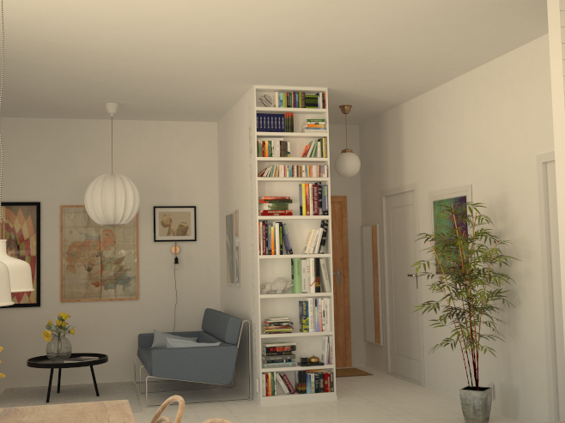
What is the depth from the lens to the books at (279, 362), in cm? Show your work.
Edges: (264, 363), (294, 361)
Actual size across the view ~ 27.2 cm
Apparent size = sqrt((294 - 264)**2 + (363 - 361)**2) = 30 px
Focal length ~ 760 px
Depth = focal length * actual size / apparent size = 760 * 27.2 / 30 = 689.1 cm
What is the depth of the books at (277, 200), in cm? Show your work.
Edges: (258, 200), (291, 200)
Actual size across the view ~ 31.1 cm
Apparent size = 291 - 258 = 33 px
Depth = focal length * actual size / apparent size = 760 * 31.1 / 33 = 716.2 cm
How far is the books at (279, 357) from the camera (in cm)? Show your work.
Edges: (262, 358), (295, 357)
Actual size across the view ~ 29.9 cm
Apparent size = sqrt((295 - 262)**2 + (358 - 357)**2) = 33 px
Depth = focal length * actual size / apparent size = 760 * 29.9 / 33 = 688.6 cm
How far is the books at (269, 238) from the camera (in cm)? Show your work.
Edges: (270, 223), (269, 254)
Actual size across the view ~ 29.0 cm
Apparent size = sqrt((270 - 269)**2 + (254 - 223)**2) = 31 px
Depth = focal length * actual size / apparent size = 760 * 29.0 / 31 = 711.0 cm
